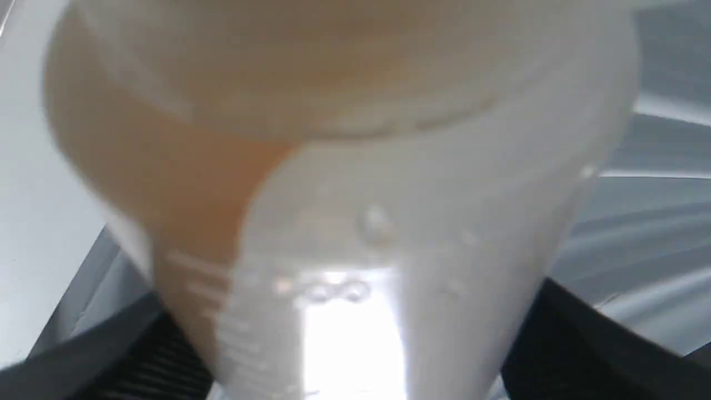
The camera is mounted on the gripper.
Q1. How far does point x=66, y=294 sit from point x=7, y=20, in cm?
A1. roughly 34.0 cm

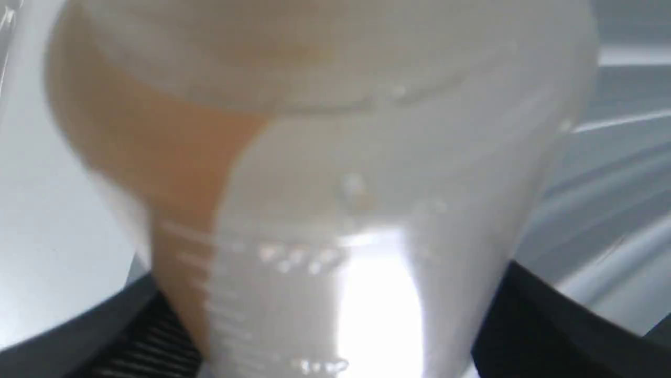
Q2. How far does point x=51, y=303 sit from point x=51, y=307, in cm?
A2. roughly 0.5 cm

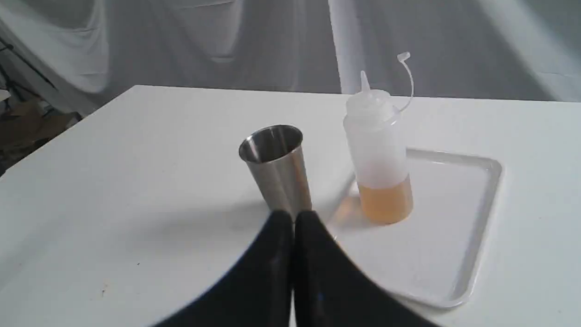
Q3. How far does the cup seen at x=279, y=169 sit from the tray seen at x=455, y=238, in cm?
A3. roughly 24.0 cm

